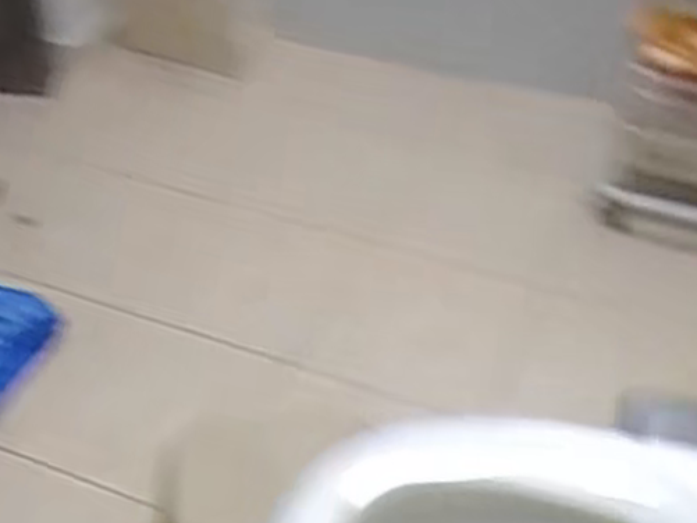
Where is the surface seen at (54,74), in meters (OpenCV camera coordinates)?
(-0.656, -0.418, 2.425)

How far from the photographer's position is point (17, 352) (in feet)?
5.483

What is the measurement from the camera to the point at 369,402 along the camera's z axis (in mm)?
1641

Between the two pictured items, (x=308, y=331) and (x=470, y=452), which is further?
(x=308, y=331)

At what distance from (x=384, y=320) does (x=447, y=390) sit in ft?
0.678

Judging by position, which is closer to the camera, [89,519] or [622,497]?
[622,497]

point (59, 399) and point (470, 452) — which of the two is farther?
point (59, 399)

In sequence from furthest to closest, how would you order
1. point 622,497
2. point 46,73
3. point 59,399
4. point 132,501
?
point 46,73
point 59,399
point 132,501
point 622,497

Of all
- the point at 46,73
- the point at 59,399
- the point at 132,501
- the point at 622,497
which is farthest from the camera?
the point at 46,73

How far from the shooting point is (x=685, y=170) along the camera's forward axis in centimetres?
179.7

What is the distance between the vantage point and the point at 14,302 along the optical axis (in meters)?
1.750

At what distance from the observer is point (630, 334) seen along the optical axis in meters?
1.640

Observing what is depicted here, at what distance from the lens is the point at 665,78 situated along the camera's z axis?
1.712 metres

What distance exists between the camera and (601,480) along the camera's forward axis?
1.018m

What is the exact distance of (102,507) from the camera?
5.085 ft

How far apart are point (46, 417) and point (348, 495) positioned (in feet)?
2.456

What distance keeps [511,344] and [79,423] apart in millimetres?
672

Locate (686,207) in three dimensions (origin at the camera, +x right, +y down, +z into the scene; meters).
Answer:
(0.553, -0.088, 1.823)

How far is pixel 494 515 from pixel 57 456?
2.594 ft

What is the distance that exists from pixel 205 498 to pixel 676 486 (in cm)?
71.5

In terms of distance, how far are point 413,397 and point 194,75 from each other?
1.044 m

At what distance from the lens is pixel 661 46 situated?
1.682 metres

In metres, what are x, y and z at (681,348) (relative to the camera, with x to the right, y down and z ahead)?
(0.460, 0.120, 1.547)
